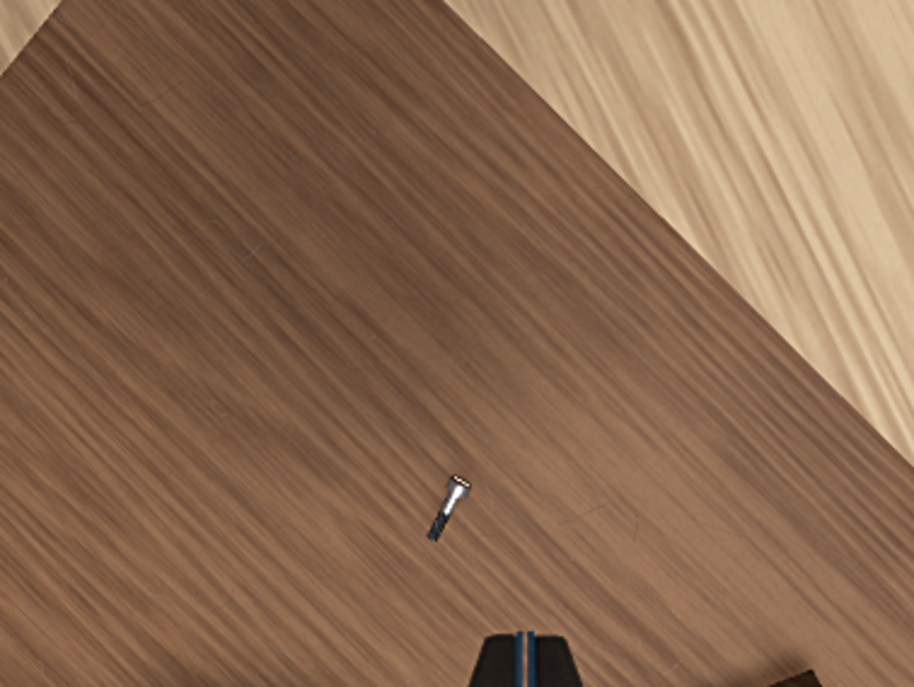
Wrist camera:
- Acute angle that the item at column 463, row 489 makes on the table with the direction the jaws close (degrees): 63
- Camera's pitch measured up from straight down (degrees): 11
